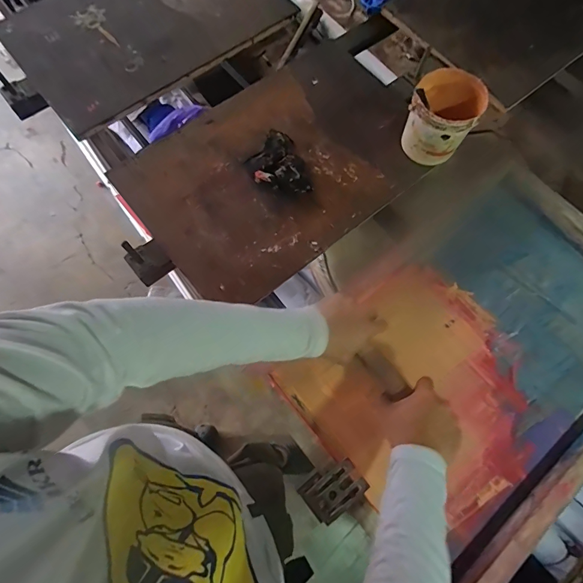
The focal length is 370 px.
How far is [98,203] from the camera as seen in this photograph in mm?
1699

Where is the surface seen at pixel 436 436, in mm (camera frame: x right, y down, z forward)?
(186, 185, 479)

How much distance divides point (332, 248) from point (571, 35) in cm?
80.3

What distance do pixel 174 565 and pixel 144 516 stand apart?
54 mm

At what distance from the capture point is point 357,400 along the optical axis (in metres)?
0.595

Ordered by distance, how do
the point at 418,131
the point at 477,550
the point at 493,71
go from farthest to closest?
1. the point at 493,71
2. the point at 418,131
3. the point at 477,550

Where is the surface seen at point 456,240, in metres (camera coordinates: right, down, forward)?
(0.309, -0.096, 0.700)

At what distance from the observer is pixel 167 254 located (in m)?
0.699

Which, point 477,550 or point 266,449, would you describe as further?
point 266,449

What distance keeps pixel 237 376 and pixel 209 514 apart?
1.126 metres

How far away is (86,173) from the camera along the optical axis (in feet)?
5.975

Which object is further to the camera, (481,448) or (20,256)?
(20,256)

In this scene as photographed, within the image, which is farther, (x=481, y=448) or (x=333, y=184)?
(x=333, y=184)

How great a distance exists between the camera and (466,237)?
27.72 inches

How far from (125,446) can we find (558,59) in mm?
1211

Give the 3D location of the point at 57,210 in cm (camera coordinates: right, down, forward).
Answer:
(-107.5, -37.0, 171.8)

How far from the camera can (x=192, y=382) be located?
1464mm

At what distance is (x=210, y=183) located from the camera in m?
0.737

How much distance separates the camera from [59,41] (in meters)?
0.887

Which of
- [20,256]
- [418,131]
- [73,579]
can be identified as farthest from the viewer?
[20,256]

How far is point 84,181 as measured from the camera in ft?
5.978

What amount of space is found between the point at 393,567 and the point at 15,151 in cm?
226.5

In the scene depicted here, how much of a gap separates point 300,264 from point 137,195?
34.1 centimetres
